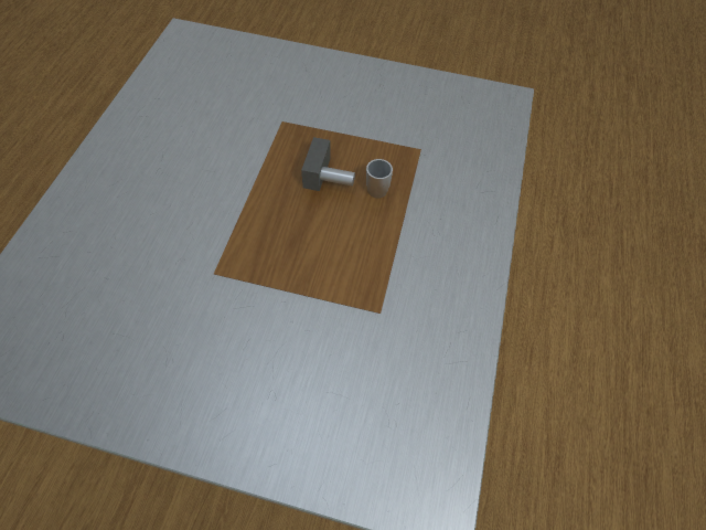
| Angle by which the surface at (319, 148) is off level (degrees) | 1 |
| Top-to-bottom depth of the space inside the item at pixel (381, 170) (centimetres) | 6 |
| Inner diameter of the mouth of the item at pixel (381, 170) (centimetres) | 5 |
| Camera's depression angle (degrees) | 59 |
